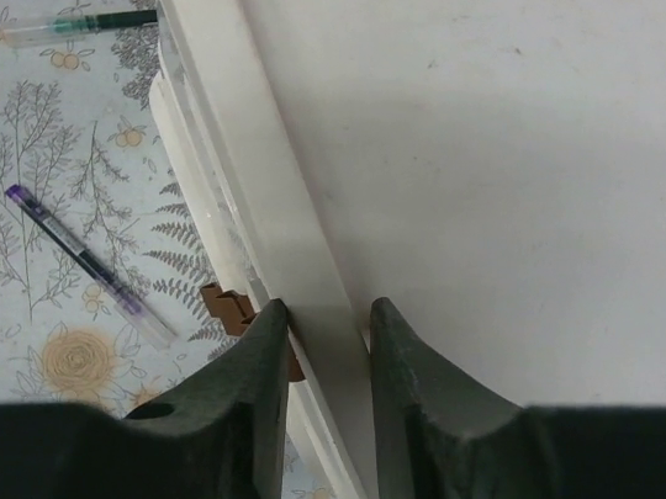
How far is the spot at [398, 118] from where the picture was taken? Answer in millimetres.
Its depth is about 155 mm.
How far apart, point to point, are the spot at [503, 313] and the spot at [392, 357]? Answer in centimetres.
Close to 8.1 cm.
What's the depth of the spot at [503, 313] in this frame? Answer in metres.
About 0.168 m.
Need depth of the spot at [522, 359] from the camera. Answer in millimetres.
Depth: 171 mm.
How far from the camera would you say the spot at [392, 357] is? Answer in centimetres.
10.0 cm.
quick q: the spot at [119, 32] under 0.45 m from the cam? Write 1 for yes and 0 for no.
1
